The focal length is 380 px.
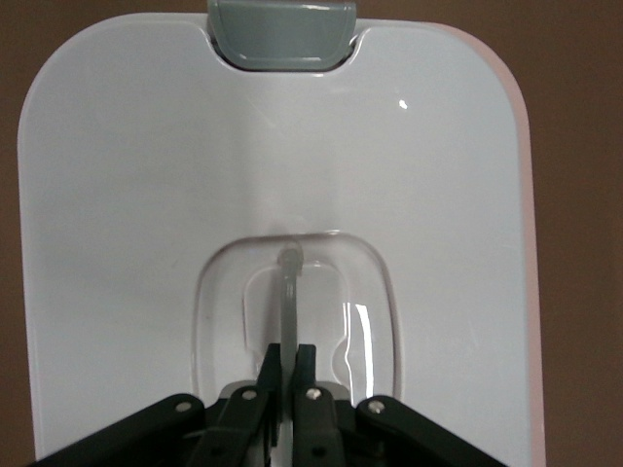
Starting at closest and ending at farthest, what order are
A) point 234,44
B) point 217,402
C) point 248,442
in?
point 248,442 < point 217,402 < point 234,44

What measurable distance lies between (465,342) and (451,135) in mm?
99

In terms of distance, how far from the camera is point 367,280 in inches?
6.98

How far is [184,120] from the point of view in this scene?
0.164 metres

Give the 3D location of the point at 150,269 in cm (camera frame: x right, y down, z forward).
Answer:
(-7.3, 1.4, 16.6)

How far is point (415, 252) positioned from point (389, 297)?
0.080ft

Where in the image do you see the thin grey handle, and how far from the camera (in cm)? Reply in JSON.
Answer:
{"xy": [291, 291], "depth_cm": 16.5}

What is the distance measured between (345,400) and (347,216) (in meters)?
0.080

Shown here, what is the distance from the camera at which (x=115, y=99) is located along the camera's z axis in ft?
0.523

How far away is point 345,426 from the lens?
10.9cm

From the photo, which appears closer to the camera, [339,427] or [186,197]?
[339,427]

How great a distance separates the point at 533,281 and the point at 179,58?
300 mm

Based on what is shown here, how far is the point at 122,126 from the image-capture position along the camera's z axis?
0.161 metres

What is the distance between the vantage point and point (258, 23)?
0.157m

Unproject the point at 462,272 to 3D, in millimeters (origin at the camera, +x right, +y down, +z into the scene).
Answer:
(71, 17, 180)

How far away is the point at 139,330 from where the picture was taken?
16.6 cm

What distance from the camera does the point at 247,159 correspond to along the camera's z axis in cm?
16.8

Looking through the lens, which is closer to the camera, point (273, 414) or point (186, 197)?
point (273, 414)
